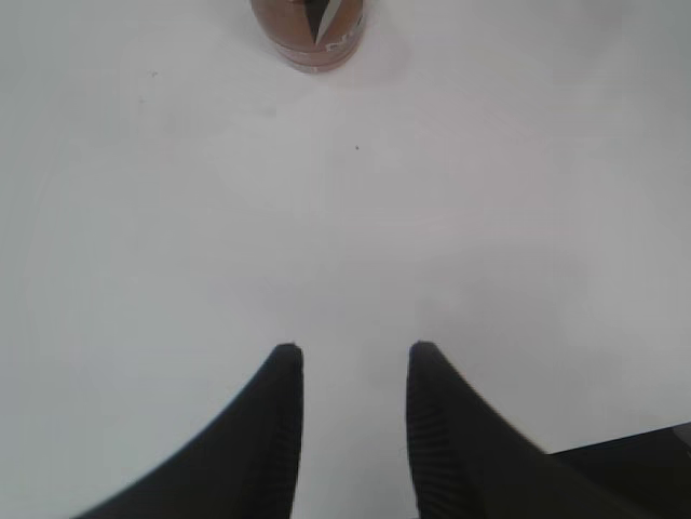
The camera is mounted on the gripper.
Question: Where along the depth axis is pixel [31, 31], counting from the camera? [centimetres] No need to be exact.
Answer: About 34 cm.

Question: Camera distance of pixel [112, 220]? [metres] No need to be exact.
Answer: About 0.35 m.

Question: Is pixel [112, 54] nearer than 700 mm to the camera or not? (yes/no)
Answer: Yes.

